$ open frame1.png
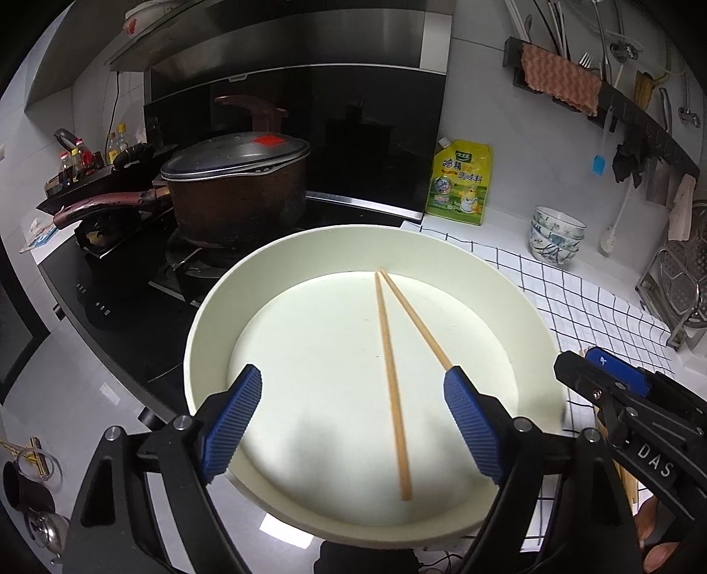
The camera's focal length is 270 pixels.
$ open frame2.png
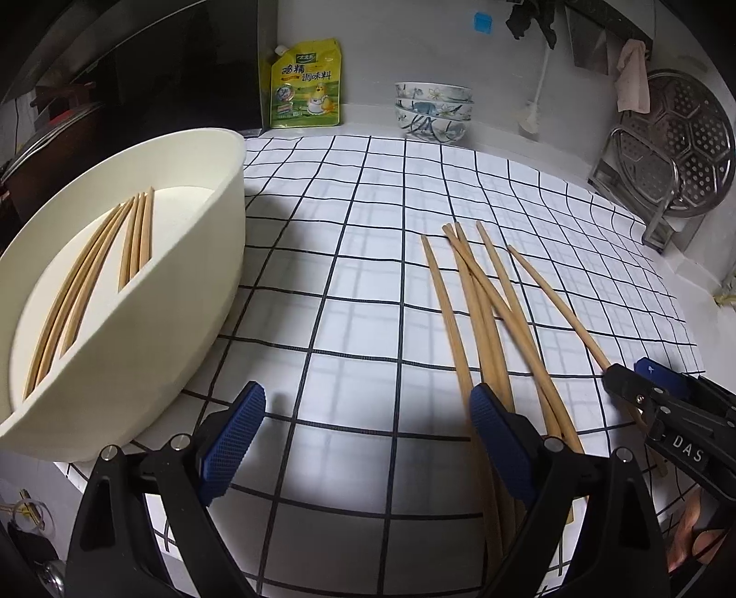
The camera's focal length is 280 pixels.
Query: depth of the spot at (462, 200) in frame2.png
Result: around 262 mm
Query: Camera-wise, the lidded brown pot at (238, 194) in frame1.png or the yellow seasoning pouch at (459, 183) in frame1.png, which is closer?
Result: the lidded brown pot
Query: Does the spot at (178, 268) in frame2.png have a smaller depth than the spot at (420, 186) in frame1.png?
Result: yes
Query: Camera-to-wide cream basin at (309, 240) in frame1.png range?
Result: around 274 mm
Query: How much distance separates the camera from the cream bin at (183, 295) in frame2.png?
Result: around 89 mm
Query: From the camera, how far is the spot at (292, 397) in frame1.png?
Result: around 195 mm
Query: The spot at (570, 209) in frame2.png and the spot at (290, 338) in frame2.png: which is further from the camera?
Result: the spot at (570, 209) in frame2.png
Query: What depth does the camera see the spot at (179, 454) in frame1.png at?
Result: around 55 mm
